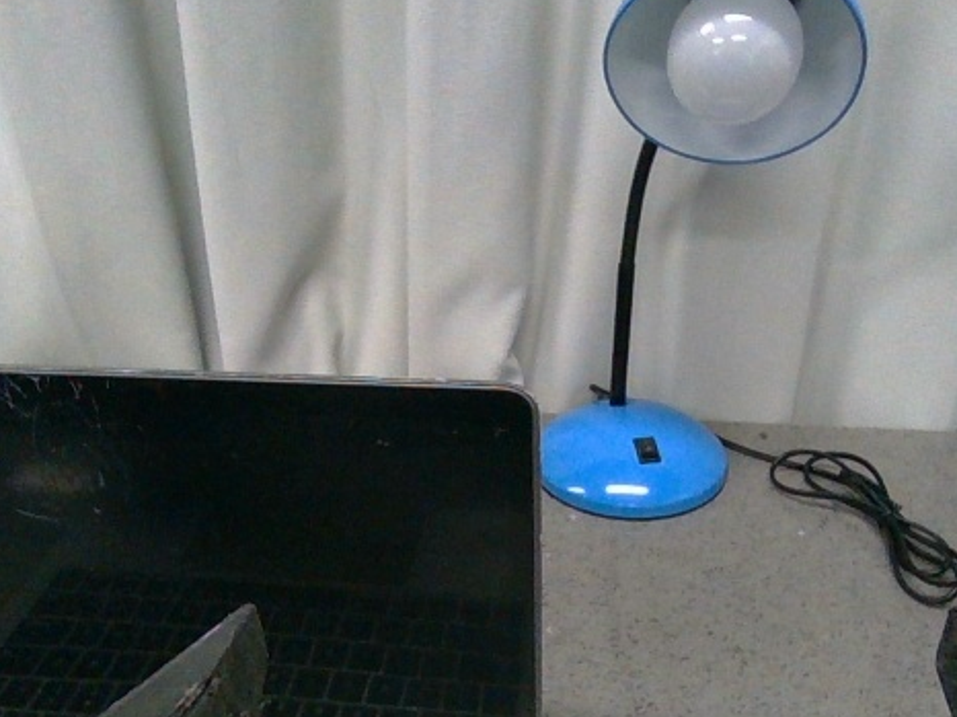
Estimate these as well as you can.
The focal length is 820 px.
[request] how much left or right till im lined up with the blue lamp at (734, 48)
Use a full sentence.
[reply] The side-to-side move that centers the gripper on the blue lamp at (734, 48) is 8.4 cm to the right.
[request] How much up-down offset separates the blue lamp at (734, 48) from the TCP's approach line in the tool frame? Use a full sentence.
[reply] The gripper-frame vertical offset from the gripper line to the blue lamp at (734, 48) comes out to 4.2 cm up.
[request] Along the gripper's forward direction, how far do the fingertips have left to the blue lamp at (734, 48)? Use a full sentence.
[reply] The along-axis distance from the fingertips to the blue lamp at (734, 48) works out to 31.6 cm.
